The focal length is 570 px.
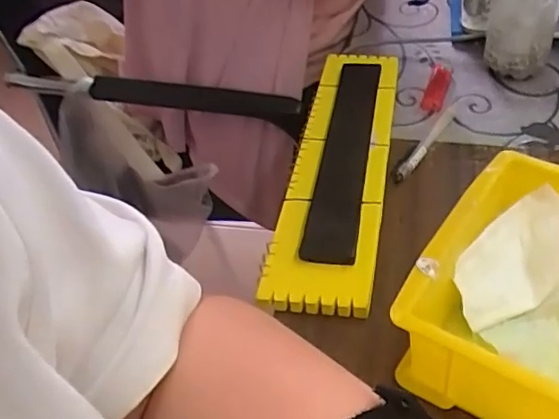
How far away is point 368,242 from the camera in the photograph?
437mm

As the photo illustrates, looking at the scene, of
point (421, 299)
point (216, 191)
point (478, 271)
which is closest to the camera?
point (421, 299)

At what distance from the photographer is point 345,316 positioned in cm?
40.1

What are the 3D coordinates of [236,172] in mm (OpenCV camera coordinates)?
(-57, -51, 798)

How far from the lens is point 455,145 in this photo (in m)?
0.534

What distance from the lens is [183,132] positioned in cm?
80.9

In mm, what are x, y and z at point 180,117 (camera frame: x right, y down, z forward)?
(-130, -123, 780)

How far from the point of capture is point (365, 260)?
0.422 meters

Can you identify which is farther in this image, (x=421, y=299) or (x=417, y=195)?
(x=417, y=195)

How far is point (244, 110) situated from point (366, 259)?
37.0 cm

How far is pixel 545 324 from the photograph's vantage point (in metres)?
0.356

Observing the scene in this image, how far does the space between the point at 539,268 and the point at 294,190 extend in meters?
0.210

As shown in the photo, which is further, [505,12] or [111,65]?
[111,65]

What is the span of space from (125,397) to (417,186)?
0.326 metres

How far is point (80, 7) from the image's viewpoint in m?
0.873

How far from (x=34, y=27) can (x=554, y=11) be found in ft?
2.115

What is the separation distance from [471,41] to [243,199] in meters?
0.375

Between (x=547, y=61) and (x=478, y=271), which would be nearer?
(x=478, y=271)

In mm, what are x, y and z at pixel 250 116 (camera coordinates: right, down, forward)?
(-36, -119, 736)

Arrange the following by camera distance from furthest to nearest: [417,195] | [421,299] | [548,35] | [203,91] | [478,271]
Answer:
[203,91]
[548,35]
[417,195]
[478,271]
[421,299]

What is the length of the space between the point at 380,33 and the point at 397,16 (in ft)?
0.198

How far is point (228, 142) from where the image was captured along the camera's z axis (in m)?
0.770

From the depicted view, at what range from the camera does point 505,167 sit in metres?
0.390
